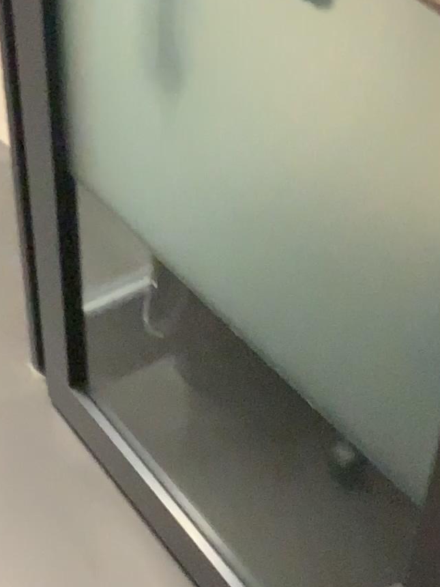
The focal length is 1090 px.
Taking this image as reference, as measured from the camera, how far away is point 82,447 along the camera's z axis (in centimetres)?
179

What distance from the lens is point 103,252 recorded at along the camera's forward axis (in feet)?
7.27

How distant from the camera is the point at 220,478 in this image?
1.78 metres

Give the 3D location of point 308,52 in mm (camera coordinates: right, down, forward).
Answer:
(76, -210, 989)

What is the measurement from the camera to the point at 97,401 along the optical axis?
187 centimetres

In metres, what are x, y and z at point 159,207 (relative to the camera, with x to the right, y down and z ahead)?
(-0.07, -0.10, 1.34)

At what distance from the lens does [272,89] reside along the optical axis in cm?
105

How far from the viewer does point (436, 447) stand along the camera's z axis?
38.7 inches

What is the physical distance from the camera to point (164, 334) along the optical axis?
6.09 ft

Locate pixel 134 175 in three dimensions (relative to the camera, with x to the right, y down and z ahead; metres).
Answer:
(-0.11, -0.14, 1.36)

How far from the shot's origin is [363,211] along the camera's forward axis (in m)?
0.99

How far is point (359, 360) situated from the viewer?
1.07 meters
